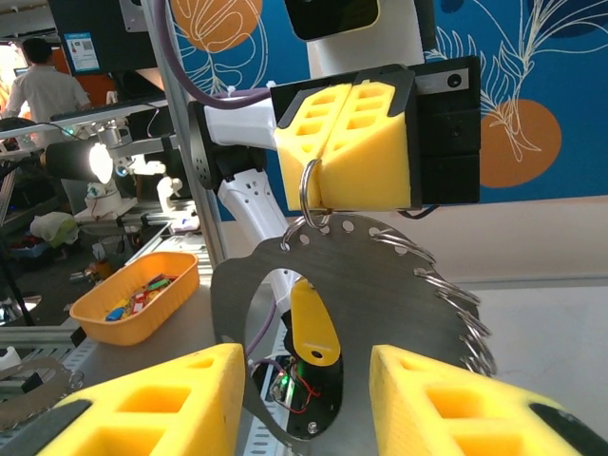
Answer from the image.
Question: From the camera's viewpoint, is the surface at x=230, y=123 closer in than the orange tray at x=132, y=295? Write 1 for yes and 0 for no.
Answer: 1

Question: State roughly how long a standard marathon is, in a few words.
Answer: About 42.2 kilometres

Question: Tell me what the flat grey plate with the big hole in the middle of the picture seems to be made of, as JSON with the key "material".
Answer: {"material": "metal"}

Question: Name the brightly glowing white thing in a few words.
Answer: A lit lamp

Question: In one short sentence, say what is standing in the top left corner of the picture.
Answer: It is a person with dark hair, seen from behind.

